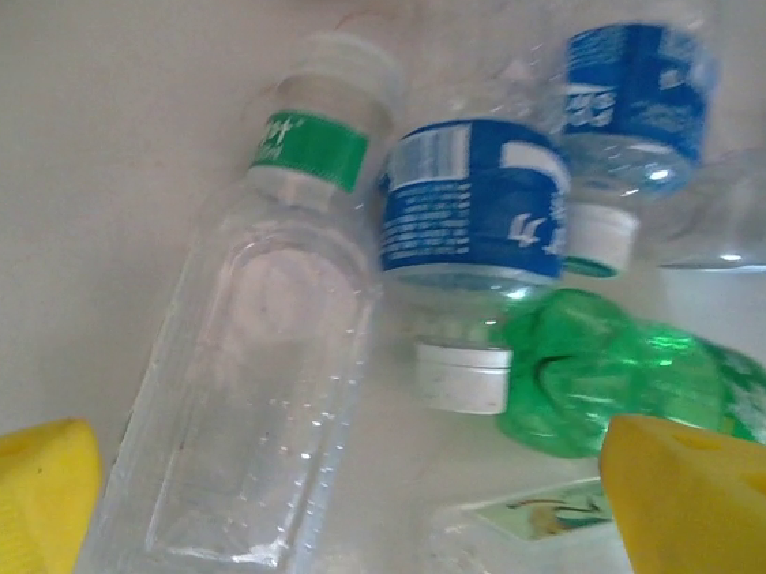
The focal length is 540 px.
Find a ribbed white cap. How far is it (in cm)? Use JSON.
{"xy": [601, 240], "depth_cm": 19.4}
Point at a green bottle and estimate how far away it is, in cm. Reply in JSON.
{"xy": [592, 363], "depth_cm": 17.8}
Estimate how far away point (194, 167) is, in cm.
19.1
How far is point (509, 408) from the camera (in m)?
0.185
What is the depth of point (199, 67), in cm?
19.4
